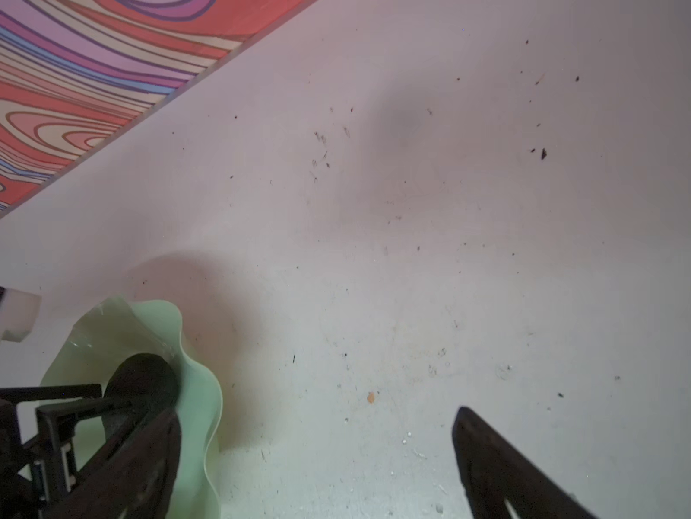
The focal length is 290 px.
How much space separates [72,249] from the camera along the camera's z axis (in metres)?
0.380

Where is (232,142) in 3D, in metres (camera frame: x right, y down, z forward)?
(-0.133, -0.127, 0.322)

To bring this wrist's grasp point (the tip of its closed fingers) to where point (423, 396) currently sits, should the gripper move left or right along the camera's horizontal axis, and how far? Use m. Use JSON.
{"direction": "right", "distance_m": 0.069}

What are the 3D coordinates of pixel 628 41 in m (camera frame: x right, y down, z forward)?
(0.196, -0.143, 0.227)

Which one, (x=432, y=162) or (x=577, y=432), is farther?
(x=432, y=162)

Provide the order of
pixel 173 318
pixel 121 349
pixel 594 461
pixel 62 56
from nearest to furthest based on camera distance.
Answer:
pixel 594 461 → pixel 173 318 → pixel 121 349 → pixel 62 56

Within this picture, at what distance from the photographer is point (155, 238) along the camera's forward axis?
33.2 cm

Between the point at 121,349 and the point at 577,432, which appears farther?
the point at 121,349

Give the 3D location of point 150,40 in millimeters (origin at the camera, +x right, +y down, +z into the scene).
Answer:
(-241, -255, 332)

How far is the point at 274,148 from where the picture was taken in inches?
11.90

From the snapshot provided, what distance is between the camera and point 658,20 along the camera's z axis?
0.225 m

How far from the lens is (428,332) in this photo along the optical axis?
231 mm

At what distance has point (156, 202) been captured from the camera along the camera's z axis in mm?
343

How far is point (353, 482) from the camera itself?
0.746ft

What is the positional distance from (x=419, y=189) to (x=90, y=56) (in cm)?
42.8

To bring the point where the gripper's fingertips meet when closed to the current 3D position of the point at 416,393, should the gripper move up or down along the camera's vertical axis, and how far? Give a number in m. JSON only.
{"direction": "down", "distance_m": 0.044}

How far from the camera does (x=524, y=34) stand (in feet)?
0.817

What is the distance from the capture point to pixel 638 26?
227 mm

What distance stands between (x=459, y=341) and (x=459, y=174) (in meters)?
0.122

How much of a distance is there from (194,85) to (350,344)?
362 mm

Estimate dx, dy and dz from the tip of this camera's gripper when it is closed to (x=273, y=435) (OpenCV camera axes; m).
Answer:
(-0.052, 0.095, 0.156)

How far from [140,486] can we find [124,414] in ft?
0.718

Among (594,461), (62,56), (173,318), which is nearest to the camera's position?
(594,461)

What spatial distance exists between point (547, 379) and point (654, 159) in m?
0.150

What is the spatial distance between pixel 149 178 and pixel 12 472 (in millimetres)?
306

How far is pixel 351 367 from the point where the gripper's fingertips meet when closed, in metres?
0.153

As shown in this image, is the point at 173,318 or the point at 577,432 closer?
the point at 577,432
